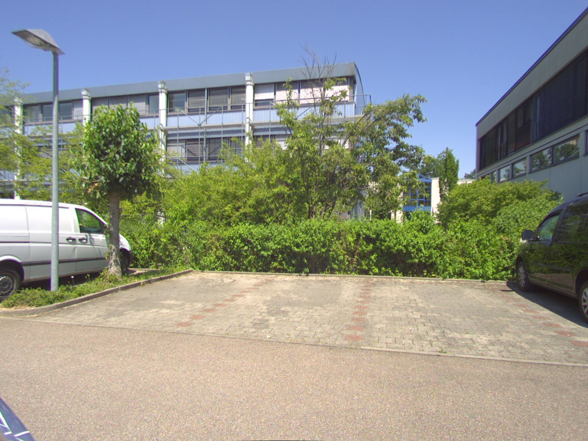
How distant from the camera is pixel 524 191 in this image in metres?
14.5

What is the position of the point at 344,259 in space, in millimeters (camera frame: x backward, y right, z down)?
(-9498, 1287, 976)

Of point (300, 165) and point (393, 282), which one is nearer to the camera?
point (393, 282)

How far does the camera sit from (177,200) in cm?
1261

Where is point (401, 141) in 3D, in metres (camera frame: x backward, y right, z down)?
(-13.39, 3.87, -2.79)

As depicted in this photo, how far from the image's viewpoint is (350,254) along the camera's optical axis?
10021 millimetres

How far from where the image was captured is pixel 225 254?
10.3 meters

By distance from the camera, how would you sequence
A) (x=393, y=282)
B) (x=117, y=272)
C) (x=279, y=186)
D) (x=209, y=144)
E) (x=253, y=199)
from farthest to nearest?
(x=209, y=144), (x=279, y=186), (x=253, y=199), (x=393, y=282), (x=117, y=272)

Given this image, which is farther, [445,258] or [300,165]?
[300,165]

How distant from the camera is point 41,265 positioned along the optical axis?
7253mm

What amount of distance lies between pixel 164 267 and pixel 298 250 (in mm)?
4006

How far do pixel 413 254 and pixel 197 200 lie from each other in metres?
8.06

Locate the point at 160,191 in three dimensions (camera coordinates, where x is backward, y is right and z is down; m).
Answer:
(-8.84, -3.25, -0.70)

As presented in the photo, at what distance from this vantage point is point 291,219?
396 inches

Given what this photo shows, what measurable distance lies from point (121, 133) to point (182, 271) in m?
3.86

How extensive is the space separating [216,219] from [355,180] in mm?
4949

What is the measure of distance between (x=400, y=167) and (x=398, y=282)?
4568 mm

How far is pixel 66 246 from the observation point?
784cm

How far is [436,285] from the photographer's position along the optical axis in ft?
26.8

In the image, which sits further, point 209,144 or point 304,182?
point 209,144

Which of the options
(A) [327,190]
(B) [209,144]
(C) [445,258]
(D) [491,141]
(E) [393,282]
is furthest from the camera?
(D) [491,141]

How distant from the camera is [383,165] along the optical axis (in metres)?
12.1

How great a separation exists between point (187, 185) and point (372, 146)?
654cm
